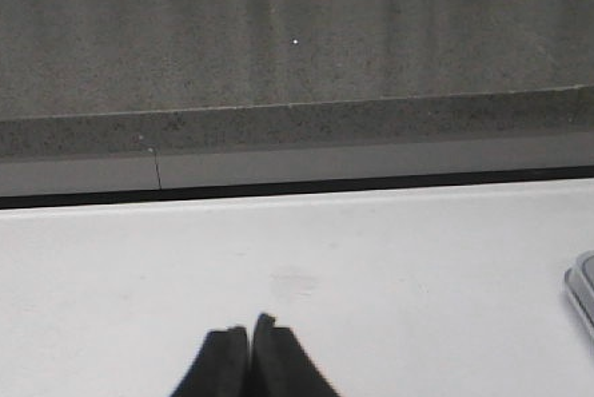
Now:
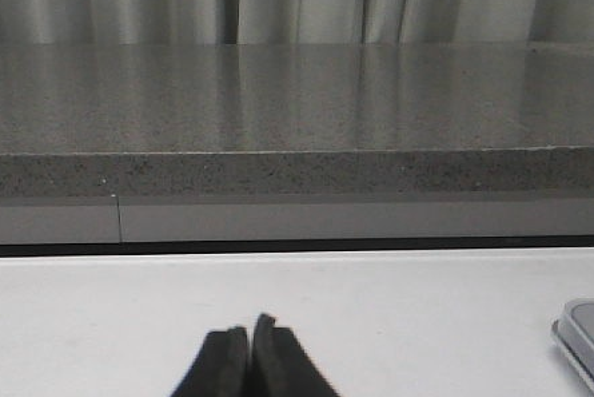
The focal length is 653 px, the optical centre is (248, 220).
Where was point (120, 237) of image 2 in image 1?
[159, 184]
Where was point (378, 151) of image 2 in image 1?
[404, 98]
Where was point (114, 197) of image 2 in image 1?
[151, 150]
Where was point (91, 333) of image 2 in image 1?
[141, 287]
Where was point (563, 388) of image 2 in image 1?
[570, 334]
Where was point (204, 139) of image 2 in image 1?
[234, 89]
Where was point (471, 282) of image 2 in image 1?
[493, 223]
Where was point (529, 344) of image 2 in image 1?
[542, 289]
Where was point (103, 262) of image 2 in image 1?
[146, 211]
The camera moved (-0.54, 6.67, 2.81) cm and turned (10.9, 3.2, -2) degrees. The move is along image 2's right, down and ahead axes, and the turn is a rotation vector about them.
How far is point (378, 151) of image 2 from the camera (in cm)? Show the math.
Same point in image 1: (404, 98)
Lens distortion: small
With the camera's turn undone = (404, 98) rotated by (-10.9, -3.2, 2) degrees = (366, 229)
Disparity in y = 229 - 151 = 78 px
Pixels from centre = 229 - 220 = 9 px
Depth = (focal length * move down - pixels from centre * move ahead) / disparity = (653 * 6.67 - 9 * 2.81) / 78 = (4355.51 - 25.29) / 78 = 4330.22 / 78 = 55.5 cm
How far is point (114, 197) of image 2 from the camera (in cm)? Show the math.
Same point in image 1: (151, 150)
Lens distortion: small
With the camera's turn undone = (151, 150) rotated by (-10.9, -3.2, 2) degrees = (114, 271)
Disparity in y = 271 - 197 = 74 px
Pixels from centre = 271 - 220 = 51 px
Depth = (focal length * move down - pixels from centre * move ahead) / disparity = (653 * 6.67 - 51 * 2.81) / 74 = (4355.51 - 143.31) / 74 = 4212.2 / 74 = 56.9 cm
